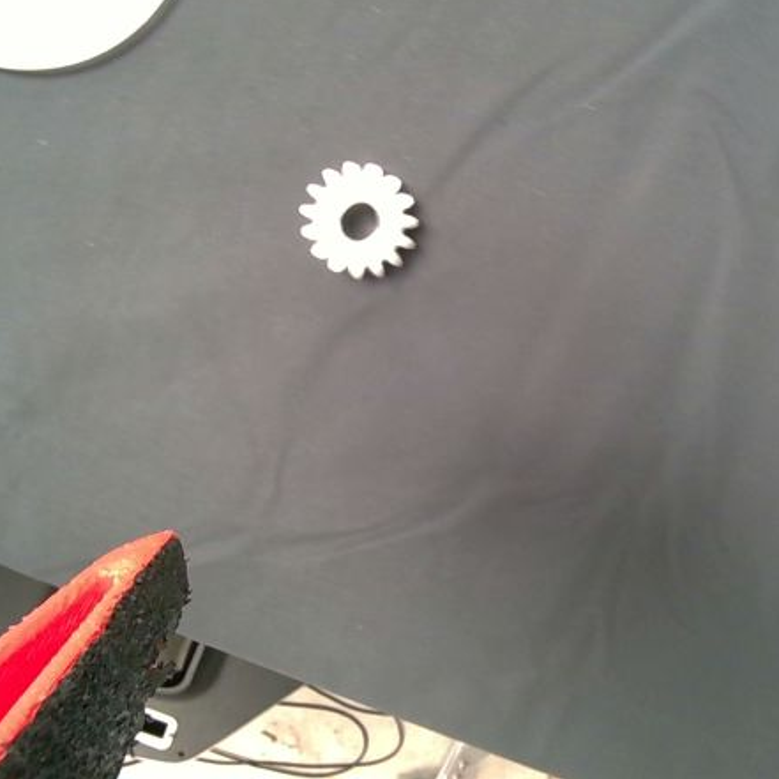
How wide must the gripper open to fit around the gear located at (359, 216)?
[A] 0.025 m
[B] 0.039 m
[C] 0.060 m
B
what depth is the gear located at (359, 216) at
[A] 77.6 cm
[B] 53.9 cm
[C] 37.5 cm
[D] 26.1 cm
D
